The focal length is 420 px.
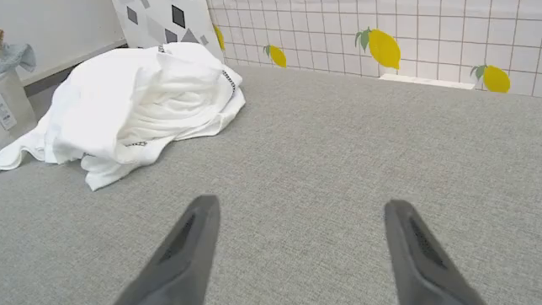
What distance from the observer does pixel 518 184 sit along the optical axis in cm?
25.3

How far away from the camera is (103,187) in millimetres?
350

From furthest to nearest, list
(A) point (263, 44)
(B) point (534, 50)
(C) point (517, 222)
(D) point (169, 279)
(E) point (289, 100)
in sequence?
(A) point (263, 44) → (B) point (534, 50) → (E) point (289, 100) → (C) point (517, 222) → (D) point (169, 279)

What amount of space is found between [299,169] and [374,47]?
742 millimetres

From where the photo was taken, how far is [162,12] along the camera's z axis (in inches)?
55.24

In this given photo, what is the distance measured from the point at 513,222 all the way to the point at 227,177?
0.194 m

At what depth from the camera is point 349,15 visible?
972 mm

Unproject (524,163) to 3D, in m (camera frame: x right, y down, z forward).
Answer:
(0.170, 0.007, 0.270)

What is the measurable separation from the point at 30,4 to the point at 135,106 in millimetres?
1727

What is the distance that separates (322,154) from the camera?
32.2cm

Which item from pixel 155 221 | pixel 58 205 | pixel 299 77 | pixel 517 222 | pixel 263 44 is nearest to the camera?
pixel 517 222

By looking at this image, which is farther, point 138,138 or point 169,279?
point 138,138

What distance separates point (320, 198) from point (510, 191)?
0.385ft

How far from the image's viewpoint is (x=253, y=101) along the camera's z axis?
439mm

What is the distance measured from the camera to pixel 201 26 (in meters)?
1.316

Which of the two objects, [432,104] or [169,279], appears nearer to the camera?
[169,279]

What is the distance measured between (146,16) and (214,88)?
1.221 meters

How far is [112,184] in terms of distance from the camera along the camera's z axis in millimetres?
350

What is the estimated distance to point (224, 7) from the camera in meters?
1.212

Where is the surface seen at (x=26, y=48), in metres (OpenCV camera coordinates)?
(-0.777, -0.331, 1.361)

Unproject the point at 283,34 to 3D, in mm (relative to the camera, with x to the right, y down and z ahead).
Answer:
(36, -315, 1128)

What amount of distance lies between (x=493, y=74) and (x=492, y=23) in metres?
0.103

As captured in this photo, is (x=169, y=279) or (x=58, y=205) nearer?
(x=169, y=279)
